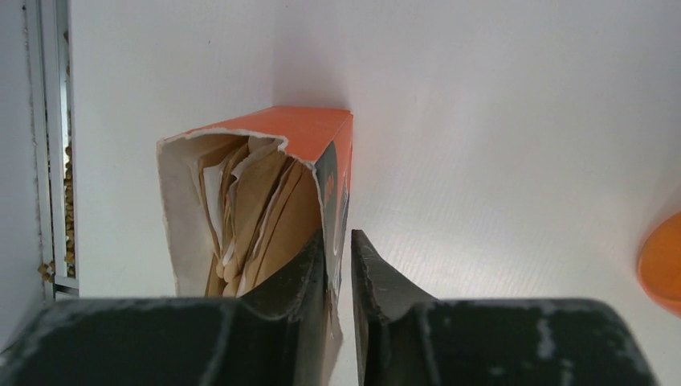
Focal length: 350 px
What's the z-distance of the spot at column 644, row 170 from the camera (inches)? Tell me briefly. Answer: 9.3 inches or so.
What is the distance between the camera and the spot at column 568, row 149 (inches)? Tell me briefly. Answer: Depth: 9.2 inches.
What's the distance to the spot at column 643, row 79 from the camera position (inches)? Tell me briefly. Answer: Around 8.5 inches.
